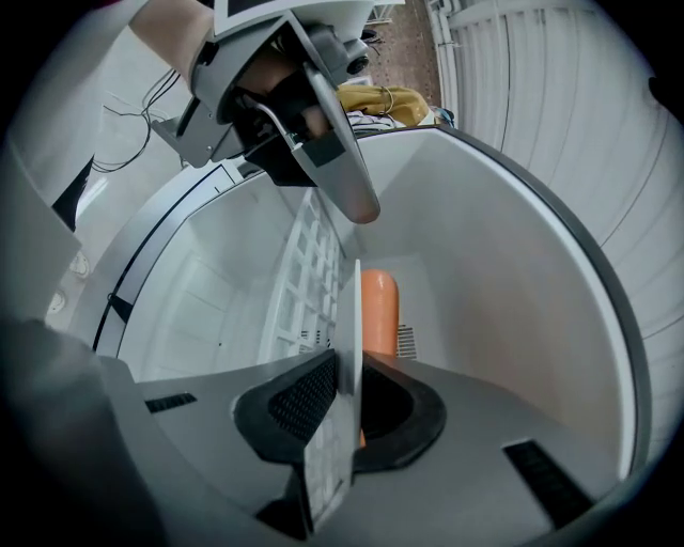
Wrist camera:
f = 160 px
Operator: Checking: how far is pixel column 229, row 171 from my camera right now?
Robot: Approximately 0.397 m
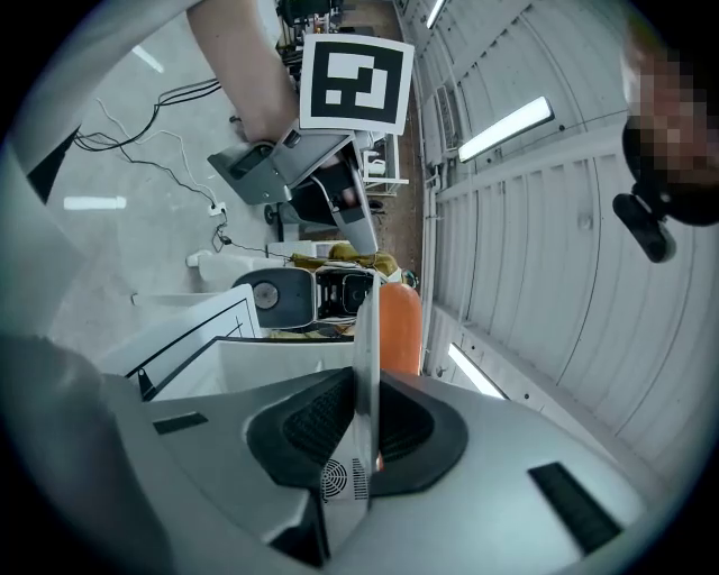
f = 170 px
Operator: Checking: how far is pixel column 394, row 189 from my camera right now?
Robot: Approximately 2.435 m
